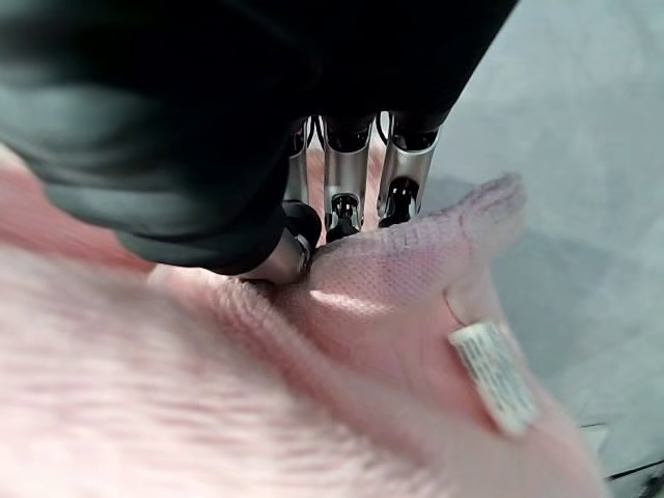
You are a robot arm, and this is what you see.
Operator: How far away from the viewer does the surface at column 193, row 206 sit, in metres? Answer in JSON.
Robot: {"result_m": 0.063}
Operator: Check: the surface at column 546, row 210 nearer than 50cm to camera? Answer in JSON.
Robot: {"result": true}
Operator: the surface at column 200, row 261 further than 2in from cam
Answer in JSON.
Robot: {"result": true}
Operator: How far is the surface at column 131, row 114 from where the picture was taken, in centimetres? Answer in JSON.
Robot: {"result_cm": 4.6}
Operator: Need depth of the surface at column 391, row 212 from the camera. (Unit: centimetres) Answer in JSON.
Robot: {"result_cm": 13.3}
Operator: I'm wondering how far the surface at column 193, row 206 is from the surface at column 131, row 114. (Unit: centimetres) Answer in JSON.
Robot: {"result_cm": 2.0}
